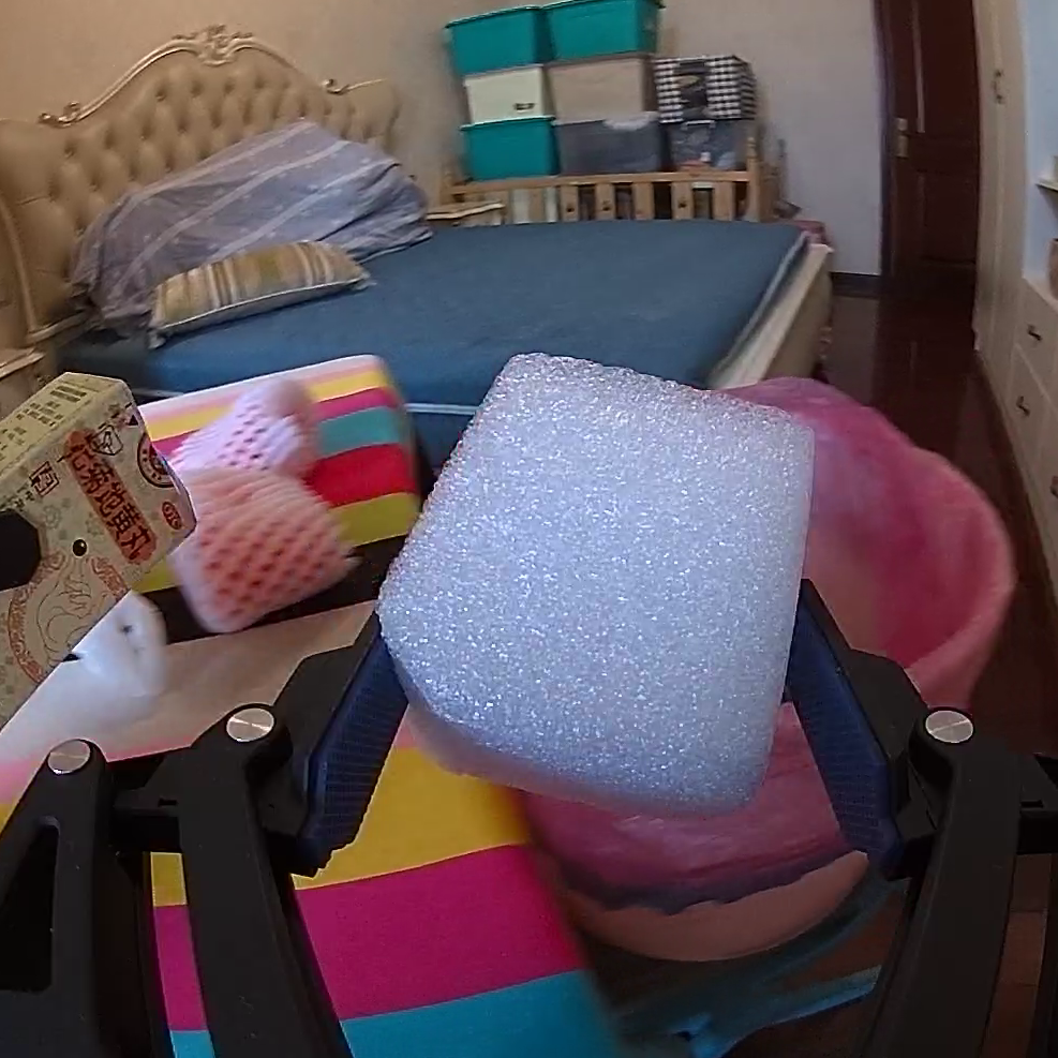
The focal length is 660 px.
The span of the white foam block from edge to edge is 59 millimetres.
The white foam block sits 93 millimetres from the camera.
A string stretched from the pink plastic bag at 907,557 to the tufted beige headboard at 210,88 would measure 2699 millimetres.
